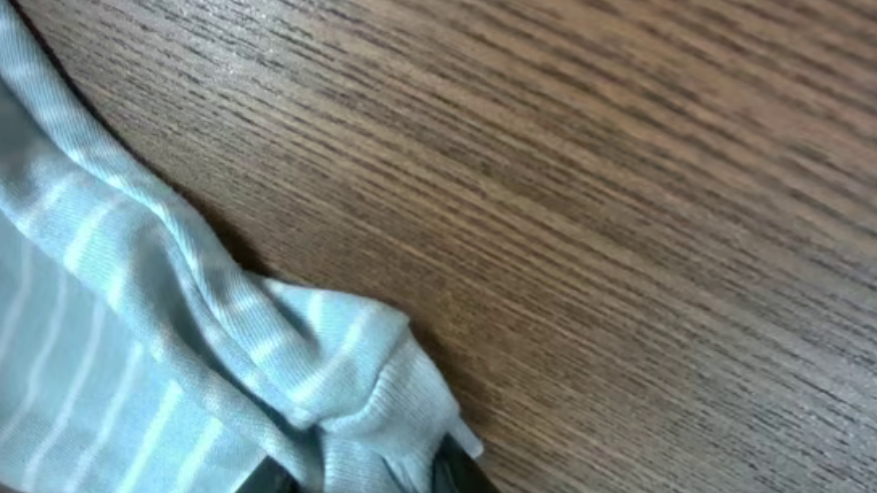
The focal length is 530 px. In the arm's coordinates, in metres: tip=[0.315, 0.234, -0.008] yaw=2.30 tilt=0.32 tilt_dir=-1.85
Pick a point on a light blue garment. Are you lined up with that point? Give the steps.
Light blue garment: at (113, 366)
Where the gripper would land: (377, 460)
Offset right in the image ~ -0.053 m
Offset up in the image ~ 0.014 m
Image right, in the arm's axes = (cos(yaw), sin(yaw)) = (cos(2.30), sin(2.30)) = (-0.666, 0.746)
Image up, in the arm's axes = (-sin(yaw), cos(yaw)) = (-0.746, -0.666)
Move = offset right * image right + offset up * image up = -0.053 * (-0.666, 0.746) + 0.014 * (-0.746, -0.666) = (0.025, -0.049) m
Target = tip + move = (0.315, 0.234) + (0.025, -0.049) = (0.340, 0.185) m
Distance to move = sqrt(0.025**2 + (-0.049)**2) = 0.055 m
Lined up (within 0.02 m)? 0.055 >= 0.02, so no
